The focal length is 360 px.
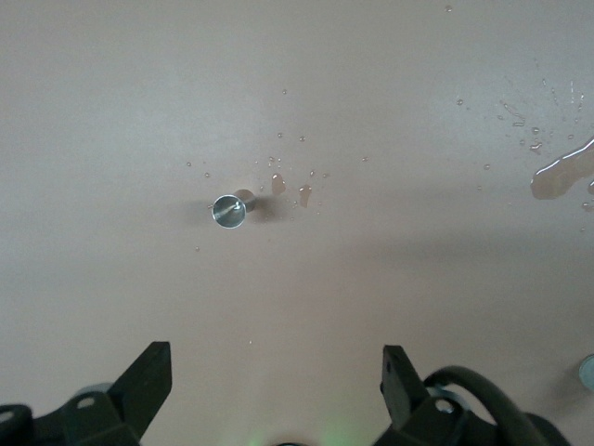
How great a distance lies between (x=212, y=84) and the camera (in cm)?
58.5

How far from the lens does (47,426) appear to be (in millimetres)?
102

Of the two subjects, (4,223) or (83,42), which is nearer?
(83,42)

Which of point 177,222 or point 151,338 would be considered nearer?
point 177,222

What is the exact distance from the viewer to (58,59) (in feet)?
1.916

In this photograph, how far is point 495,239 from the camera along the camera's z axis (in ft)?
2.039

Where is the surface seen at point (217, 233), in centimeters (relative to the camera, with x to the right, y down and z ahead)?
(-14.5, 1.2, 63.3)

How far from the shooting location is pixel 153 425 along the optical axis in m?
0.714

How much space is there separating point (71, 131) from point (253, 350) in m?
0.501

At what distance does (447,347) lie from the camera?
2.176 feet

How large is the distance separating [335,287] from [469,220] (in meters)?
0.259

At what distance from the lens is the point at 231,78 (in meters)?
0.582

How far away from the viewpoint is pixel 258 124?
59.6cm

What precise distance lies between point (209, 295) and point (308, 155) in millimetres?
307

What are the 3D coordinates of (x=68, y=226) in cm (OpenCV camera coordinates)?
(-41.5, -0.1, 63.9)

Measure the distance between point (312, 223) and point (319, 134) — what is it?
0.494ft

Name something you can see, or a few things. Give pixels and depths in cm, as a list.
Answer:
- metal cup [228, 211]: 51.9 cm

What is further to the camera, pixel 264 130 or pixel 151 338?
pixel 151 338
